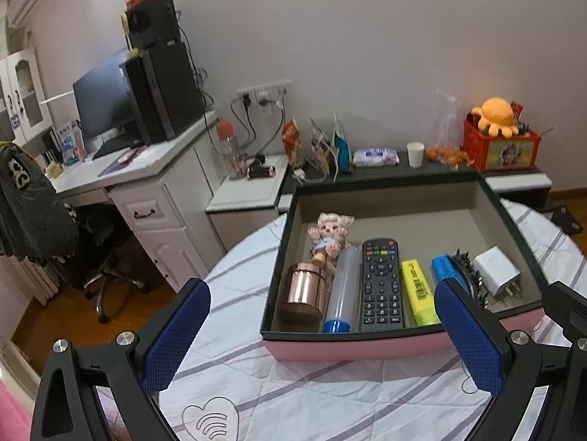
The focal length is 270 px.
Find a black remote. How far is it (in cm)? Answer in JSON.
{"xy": [382, 286], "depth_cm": 27.7}
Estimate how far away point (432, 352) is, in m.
0.216
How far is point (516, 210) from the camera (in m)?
0.347
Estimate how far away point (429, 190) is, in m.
0.378
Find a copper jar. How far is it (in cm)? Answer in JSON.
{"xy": [303, 297], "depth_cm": 25.0}
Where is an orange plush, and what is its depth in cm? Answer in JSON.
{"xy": [497, 113], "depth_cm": 87.9}
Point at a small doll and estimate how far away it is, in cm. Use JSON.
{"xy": [329, 233], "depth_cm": 32.1}
